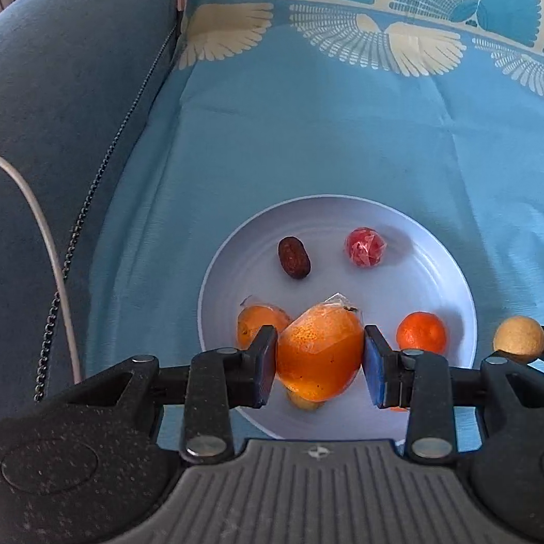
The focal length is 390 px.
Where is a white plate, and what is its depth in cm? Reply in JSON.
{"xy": [415, 268], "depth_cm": 30.4}
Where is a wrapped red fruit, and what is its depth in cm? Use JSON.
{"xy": [364, 247], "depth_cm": 28.9}
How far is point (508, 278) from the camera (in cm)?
31.7
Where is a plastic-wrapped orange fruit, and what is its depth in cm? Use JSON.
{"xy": [319, 355], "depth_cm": 12.8}
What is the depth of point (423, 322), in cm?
25.7
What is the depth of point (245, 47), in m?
0.47
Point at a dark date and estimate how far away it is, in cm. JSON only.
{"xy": [293, 256], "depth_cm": 28.7}
